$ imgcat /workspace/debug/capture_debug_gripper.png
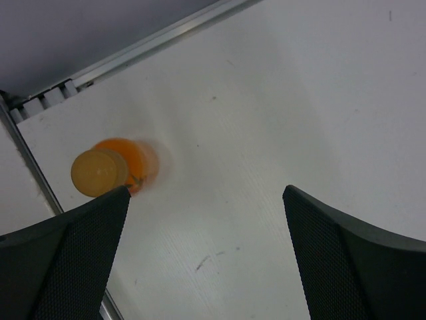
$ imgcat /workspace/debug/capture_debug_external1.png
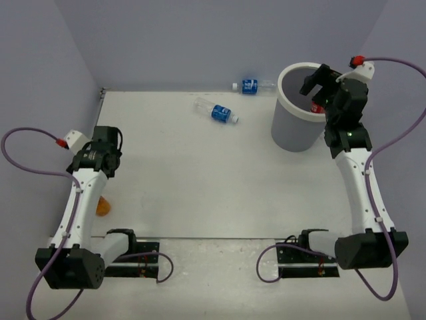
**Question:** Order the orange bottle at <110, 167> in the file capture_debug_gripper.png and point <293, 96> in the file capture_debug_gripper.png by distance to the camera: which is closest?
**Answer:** the orange bottle at <110, 167> in the file capture_debug_gripper.png

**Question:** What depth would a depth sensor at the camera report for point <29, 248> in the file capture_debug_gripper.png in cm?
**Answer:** Roughly 7.5 cm.

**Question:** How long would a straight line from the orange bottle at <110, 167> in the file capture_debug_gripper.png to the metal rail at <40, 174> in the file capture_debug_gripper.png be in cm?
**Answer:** Close to 17.5 cm.

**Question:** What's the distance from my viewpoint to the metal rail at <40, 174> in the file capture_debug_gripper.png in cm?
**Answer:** 31.5 cm, roughly.

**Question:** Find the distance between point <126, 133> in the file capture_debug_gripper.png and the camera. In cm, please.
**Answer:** Somewhere near 32.3 cm.

